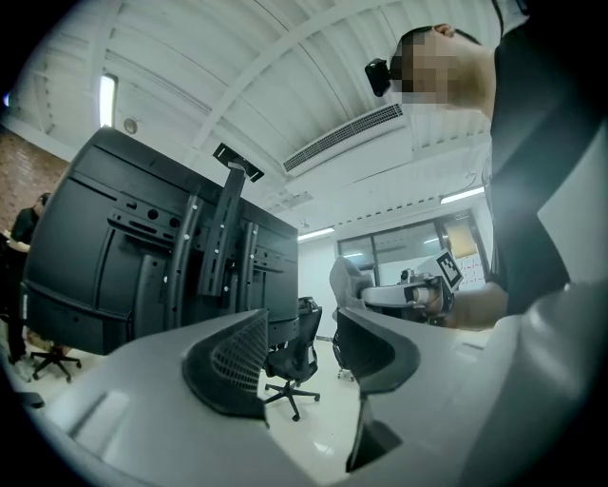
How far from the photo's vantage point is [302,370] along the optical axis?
1.034 metres

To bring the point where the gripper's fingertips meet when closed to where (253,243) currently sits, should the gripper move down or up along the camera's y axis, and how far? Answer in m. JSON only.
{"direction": "up", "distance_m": 0.044}

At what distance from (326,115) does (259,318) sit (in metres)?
1.833

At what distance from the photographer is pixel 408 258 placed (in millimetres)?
3055

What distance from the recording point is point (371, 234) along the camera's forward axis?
12.355 ft

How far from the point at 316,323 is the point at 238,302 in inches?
48.93

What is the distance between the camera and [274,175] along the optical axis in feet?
6.899

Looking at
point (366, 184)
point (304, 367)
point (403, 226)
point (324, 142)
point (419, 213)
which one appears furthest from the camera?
point (403, 226)

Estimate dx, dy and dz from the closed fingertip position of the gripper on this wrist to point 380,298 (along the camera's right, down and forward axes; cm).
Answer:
(9.8, 2.7, 6.6)

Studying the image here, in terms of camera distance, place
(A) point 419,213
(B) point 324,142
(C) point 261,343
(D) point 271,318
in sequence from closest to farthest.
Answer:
1. (C) point 261,343
2. (D) point 271,318
3. (B) point 324,142
4. (A) point 419,213

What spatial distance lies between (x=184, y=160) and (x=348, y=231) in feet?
12.728

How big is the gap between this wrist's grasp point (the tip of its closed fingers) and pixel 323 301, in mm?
4066

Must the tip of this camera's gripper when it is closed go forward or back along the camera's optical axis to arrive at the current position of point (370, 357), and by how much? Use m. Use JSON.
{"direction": "back", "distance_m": 0.052}

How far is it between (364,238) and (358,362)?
413.6 centimetres

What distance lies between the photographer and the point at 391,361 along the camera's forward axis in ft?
0.139

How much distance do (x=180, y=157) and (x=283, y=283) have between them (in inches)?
84.20

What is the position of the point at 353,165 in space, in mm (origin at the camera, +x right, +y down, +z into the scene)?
(605, -897, 1564)

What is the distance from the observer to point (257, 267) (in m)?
0.565

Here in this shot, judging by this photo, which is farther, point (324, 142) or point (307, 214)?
point (307, 214)

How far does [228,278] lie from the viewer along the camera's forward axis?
490 mm

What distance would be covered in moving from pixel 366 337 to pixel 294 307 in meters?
0.822

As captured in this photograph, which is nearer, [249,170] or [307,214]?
[249,170]

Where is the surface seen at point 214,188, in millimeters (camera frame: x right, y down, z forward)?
(-404, -233, 568)

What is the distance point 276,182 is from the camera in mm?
2220

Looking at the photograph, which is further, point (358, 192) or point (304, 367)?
point (358, 192)

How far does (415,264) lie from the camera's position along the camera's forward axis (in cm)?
291.4

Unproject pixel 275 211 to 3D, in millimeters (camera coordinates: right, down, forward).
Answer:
(-605, -610, 2974)
